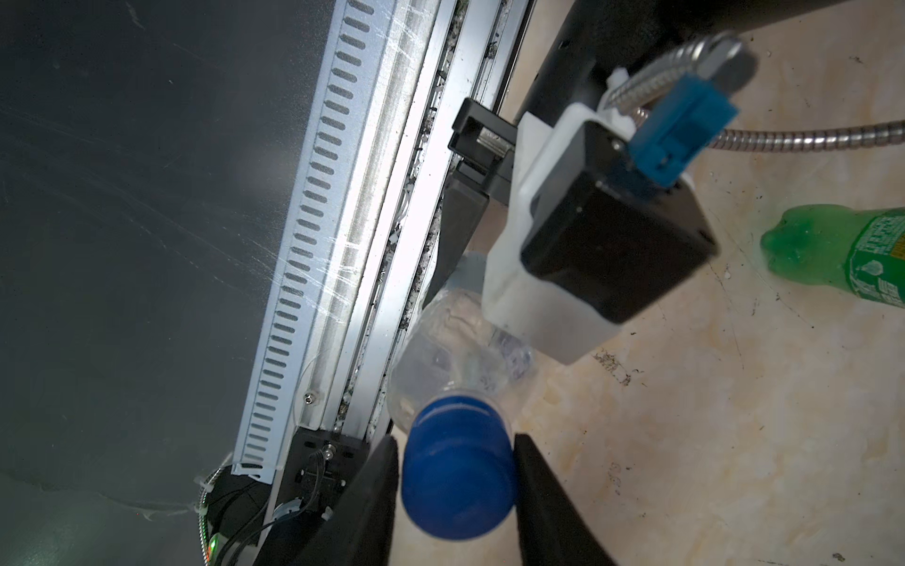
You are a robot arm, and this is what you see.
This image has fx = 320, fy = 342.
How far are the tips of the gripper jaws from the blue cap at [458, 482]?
0.6 in
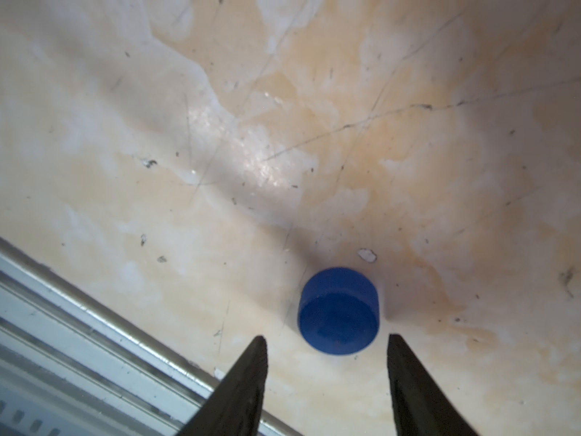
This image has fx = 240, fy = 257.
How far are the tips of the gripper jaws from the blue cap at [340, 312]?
0.7 in
